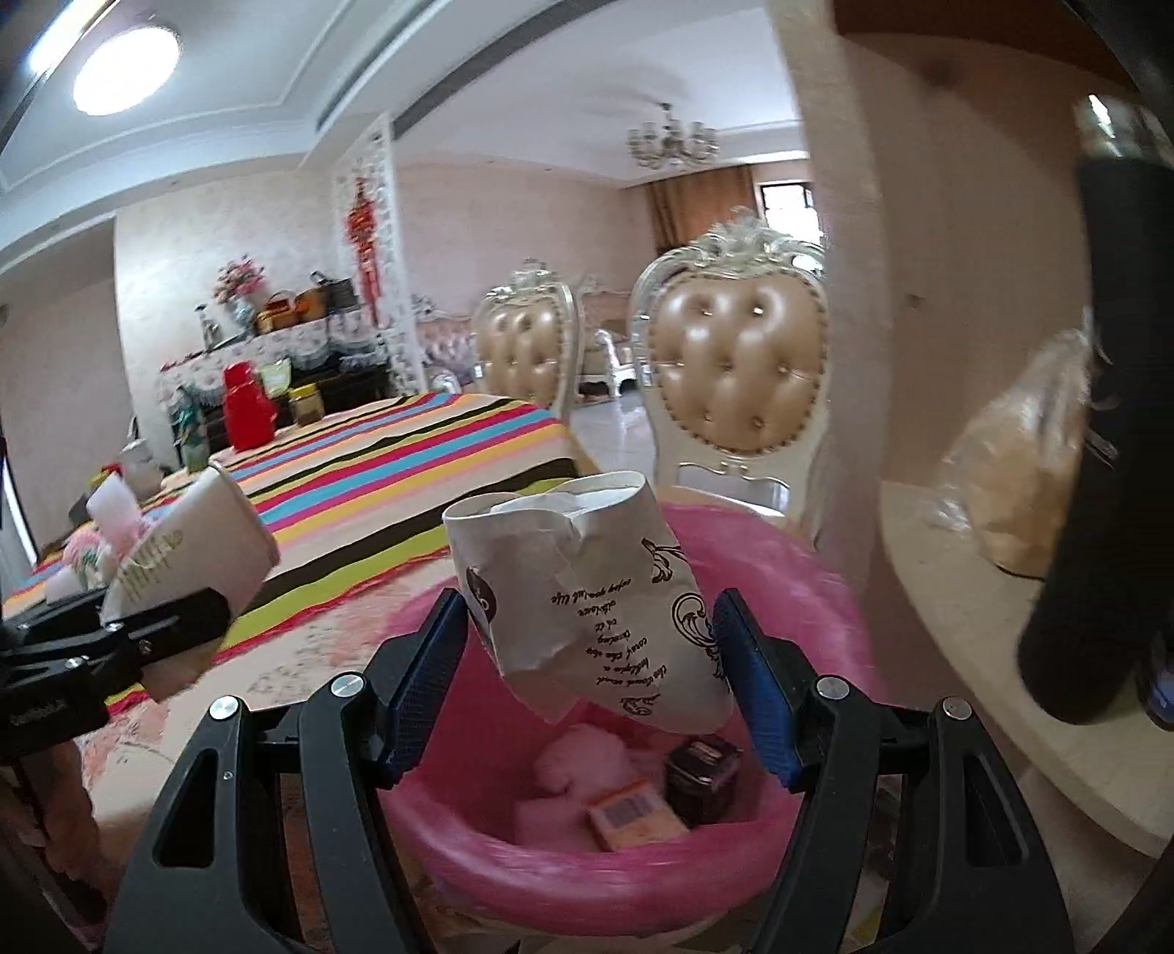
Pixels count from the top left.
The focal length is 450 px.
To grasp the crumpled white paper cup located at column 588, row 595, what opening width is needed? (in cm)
5.0
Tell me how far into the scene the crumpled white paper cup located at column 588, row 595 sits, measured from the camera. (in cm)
8.6
